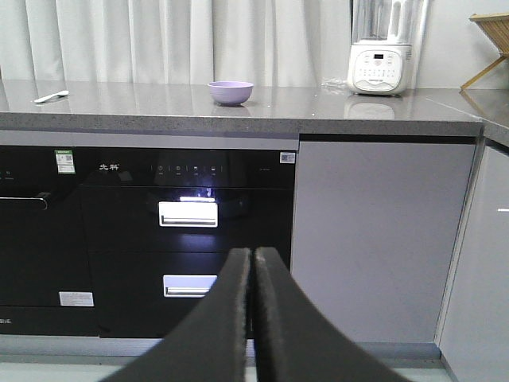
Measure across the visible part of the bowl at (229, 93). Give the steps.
Physical span ≈ 11.4 cm
Edges: (210, 93), (250, 93)
Span in pixels = 250 - 210 = 40 px
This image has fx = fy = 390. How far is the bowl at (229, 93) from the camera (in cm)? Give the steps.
Depth = focal length × physical span / span in pixels = 390 × 11.4 / 40 = 111.2 cm
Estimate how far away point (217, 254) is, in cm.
114.6
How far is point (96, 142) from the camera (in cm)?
102.5
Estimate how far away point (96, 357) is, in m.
1.30
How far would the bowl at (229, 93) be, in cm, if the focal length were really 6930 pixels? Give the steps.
Depth = focal length × physical span / span in pixels = 6930 × 11.4 / 40 = 1975.0 cm
